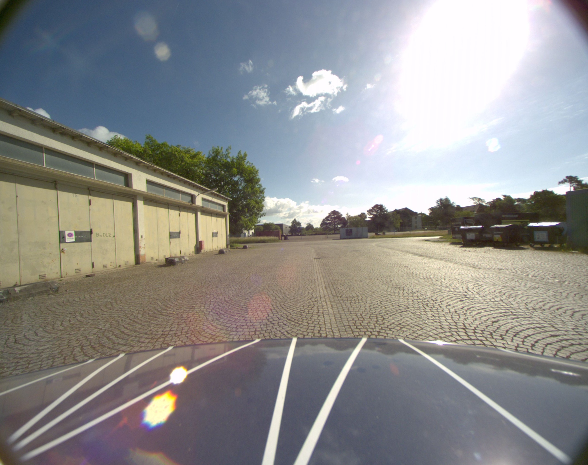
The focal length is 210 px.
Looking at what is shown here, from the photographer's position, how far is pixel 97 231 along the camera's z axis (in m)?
9.01

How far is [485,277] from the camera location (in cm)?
692

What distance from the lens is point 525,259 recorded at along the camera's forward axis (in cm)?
938

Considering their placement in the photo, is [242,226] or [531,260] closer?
[531,260]

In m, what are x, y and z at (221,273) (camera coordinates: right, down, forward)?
(-3.19, 1.66, 8.94)

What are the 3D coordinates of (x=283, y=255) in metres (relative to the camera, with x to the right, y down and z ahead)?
(-0.92, 1.56, 15.83)

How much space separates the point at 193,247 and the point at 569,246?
74.4 feet

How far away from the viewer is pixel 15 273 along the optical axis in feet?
21.3

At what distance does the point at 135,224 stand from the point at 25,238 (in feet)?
14.0

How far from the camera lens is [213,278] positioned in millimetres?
7978

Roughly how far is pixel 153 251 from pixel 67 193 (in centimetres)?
498

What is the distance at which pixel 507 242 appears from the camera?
1331cm

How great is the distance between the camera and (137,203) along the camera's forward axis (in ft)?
36.1

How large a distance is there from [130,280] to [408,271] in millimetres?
10734

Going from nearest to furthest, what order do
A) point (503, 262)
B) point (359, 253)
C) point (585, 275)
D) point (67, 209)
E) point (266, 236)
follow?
point (585, 275) → point (67, 209) → point (503, 262) → point (359, 253) → point (266, 236)

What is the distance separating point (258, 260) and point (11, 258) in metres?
9.47

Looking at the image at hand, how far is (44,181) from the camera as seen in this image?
288 inches

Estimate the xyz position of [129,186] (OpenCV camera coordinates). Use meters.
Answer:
(-8.54, -2.52, 10.66)

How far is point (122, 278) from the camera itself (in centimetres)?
826

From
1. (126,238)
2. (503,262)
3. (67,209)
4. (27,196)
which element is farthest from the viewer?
(126,238)

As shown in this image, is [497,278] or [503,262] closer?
[497,278]

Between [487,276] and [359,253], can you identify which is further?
[359,253]

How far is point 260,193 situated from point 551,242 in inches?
1095
